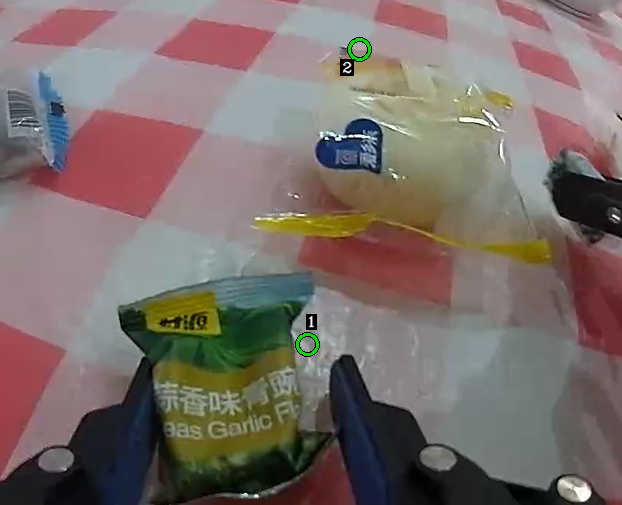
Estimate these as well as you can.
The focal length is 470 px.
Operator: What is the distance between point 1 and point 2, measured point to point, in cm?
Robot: I'd say 20.3 centimeters.
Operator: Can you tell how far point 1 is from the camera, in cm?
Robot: 14.1 centimeters or so.
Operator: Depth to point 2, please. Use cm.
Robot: Point 2 sits about 27.1 centimeters away.
